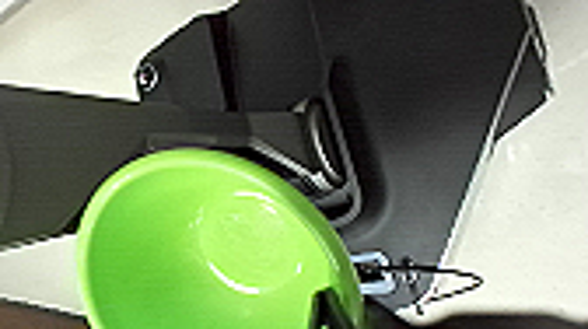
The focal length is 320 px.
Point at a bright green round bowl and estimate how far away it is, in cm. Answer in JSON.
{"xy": [222, 239], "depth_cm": 17.2}
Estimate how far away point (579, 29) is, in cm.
53.5
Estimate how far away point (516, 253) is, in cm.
61.6
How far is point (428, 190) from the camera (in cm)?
37.8
